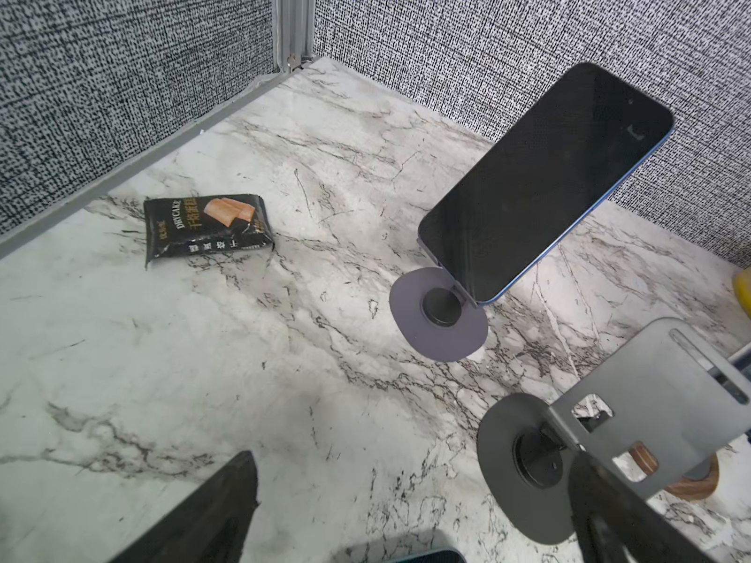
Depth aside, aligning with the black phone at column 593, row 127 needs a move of 11 cm to the right and 8 cm up.
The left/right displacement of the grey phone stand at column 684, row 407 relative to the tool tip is 13 cm to the right.
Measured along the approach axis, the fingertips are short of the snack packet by 15 cm.
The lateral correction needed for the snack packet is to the left.
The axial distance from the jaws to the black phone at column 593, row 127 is 14 cm.
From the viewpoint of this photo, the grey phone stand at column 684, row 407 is 15 cm away.
